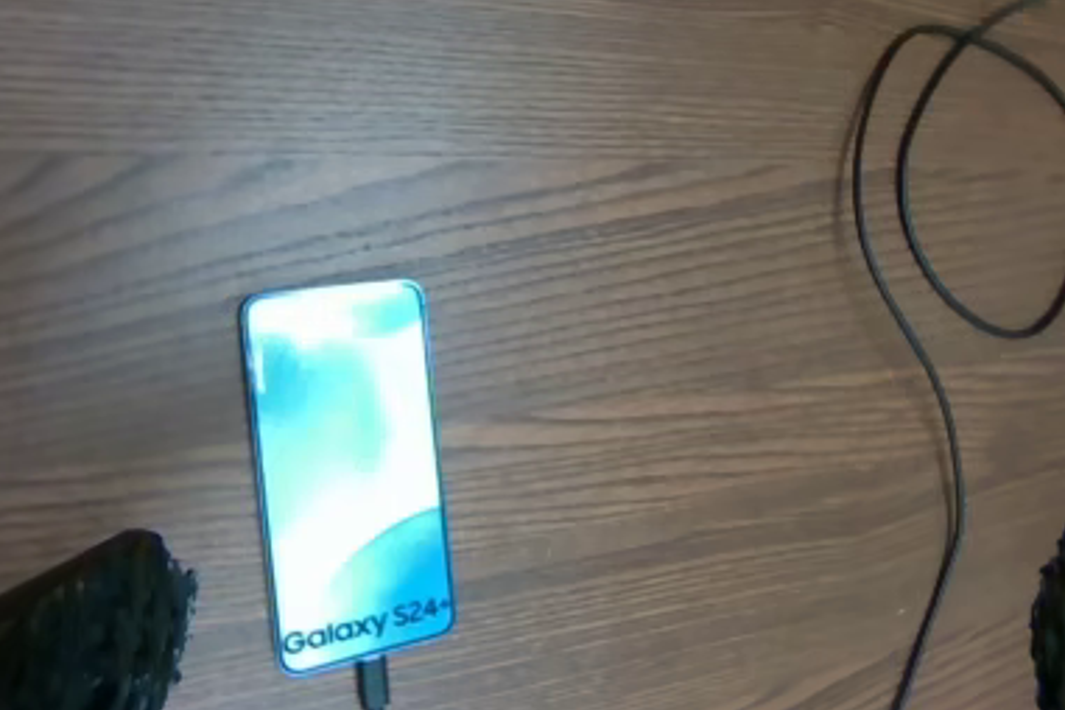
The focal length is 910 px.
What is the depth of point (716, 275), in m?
0.482
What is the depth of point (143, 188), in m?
0.361
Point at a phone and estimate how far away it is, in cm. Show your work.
Pixel: (331, 339)
Edges: (330, 286), (367, 656)
Span in the image = √((367 - 330)² + (656 - 286)²) = 372 px
True span ≈ 15.8 cm
Distance = focal length · true span / span in the image = 910 · 15.8 / 372 = 38.7 cm
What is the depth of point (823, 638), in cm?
50.5
